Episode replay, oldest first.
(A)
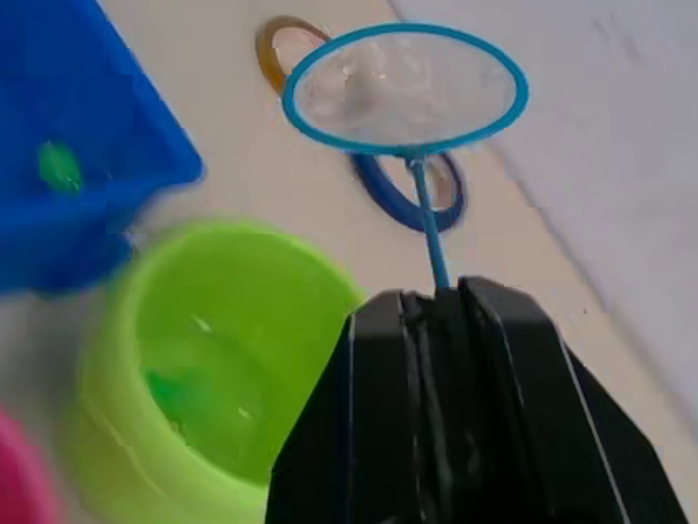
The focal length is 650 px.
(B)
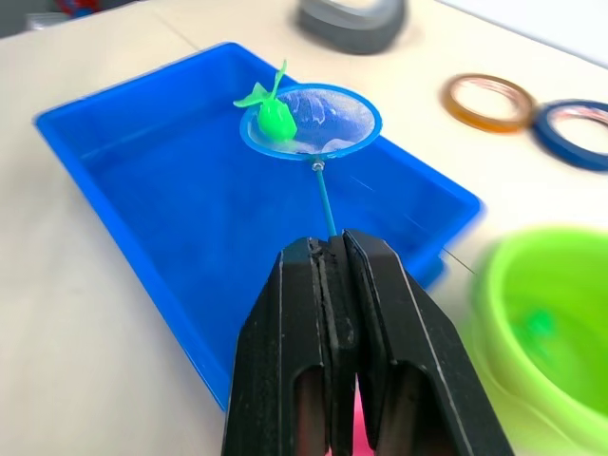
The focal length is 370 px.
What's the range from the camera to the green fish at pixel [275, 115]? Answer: about 200 mm
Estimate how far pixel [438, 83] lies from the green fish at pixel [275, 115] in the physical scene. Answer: about 363 mm
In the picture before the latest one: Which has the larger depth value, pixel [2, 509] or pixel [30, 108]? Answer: pixel [30, 108]
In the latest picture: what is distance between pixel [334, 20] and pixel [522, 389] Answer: about 501 mm
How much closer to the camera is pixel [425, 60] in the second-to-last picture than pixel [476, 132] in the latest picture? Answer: 216 mm
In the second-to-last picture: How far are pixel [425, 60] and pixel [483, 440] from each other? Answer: about 159 mm
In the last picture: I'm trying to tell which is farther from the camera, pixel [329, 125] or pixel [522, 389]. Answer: pixel [329, 125]
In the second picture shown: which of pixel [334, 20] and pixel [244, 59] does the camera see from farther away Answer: pixel [334, 20]
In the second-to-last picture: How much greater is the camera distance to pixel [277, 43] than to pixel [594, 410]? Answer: about 441 mm
